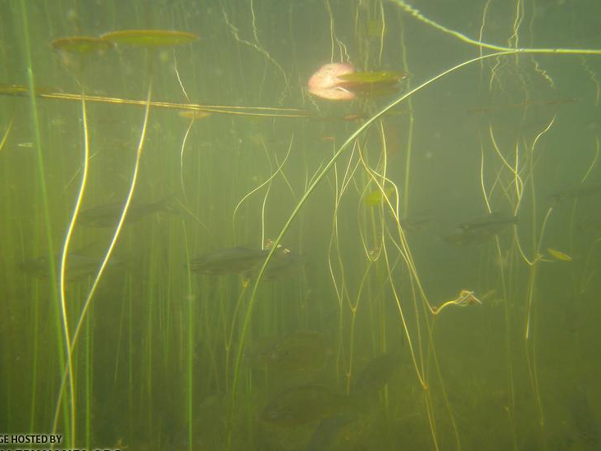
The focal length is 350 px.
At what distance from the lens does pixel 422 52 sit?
12.1 metres

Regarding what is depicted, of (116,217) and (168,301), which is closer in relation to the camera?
(116,217)

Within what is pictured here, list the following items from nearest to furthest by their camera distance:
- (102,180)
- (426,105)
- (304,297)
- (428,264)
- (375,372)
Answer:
(375,372), (304,297), (102,180), (426,105), (428,264)

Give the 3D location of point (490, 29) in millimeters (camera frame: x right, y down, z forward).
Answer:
(6073, -6280, 11185)

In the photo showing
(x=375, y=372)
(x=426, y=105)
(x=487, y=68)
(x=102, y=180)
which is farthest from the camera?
(x=426, y=105)

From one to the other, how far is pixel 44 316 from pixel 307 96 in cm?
1188

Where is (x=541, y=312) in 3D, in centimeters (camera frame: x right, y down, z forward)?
(1343, 481, 1984)

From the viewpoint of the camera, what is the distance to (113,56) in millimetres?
9394

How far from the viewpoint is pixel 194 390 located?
8163mm

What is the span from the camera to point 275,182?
4643 centimetres

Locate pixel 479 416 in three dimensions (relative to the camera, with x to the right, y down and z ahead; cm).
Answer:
(395, 423, 791)

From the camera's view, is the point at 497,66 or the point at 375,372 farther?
the point at 497,66

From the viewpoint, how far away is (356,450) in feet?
21.5

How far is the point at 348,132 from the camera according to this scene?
18.4 m

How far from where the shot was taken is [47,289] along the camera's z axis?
319 inches

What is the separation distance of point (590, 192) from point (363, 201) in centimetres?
722

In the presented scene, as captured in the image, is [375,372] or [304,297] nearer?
[375,372]

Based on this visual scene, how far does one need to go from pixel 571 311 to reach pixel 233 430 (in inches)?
312

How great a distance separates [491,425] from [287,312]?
33.8 ft

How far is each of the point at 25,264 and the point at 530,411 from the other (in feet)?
33.1

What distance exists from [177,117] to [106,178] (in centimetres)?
414

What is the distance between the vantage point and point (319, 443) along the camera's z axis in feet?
15.2

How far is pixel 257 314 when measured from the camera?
14.3m
